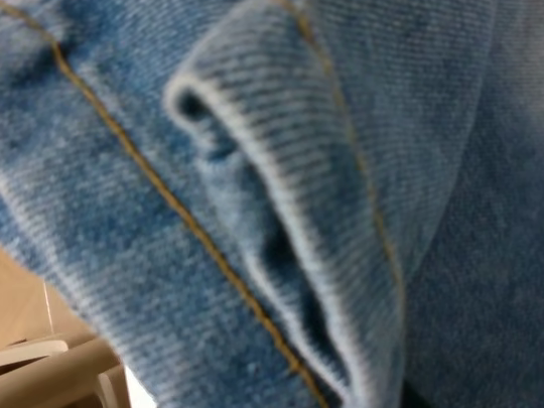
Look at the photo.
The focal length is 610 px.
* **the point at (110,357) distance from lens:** 98.1 cm.
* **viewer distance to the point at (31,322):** 123.3 cm.
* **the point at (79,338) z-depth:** 103.6 cm.
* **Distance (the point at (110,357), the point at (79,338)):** 8.9 cm.
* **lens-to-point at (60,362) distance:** 91.4 cm.
